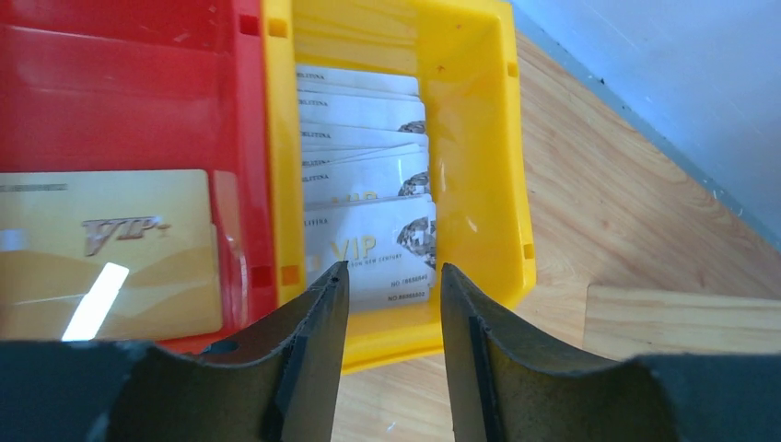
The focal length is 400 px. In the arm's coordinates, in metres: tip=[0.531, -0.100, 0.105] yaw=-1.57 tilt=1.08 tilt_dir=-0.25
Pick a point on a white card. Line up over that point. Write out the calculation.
White card: at (386, 177)
Going straight down, the gripper lands at: (331, 273)
Offset right in the image ≈ 0.029 m
Offset up in the image ≈ 0.057 m
Image right, in the arm's axes = (cos(yaw), sin(yaw)) = (cos(-1.57), sin(-1.57)) = (0.001, -1.000)
Image up, in the arm's axes = (-sin(yaw), cos(yaw)) = (1.000, 0.001)
Move = offset right × image right + offset up × image up = 0.029 × (0.001, -1.000) + 0.057 × (1.000, 0.001) = (0.057, -0.029) m
Goal = tip + move = (0.531, -0.100) + (0.057, -0.029) = (0.588, -0.129) m
Distance to move = √(0.057² + (-0.029)²) = 0.064 m
Lined up before moving (within 0.02 m)? 0.064 ≥ 0.02, so no
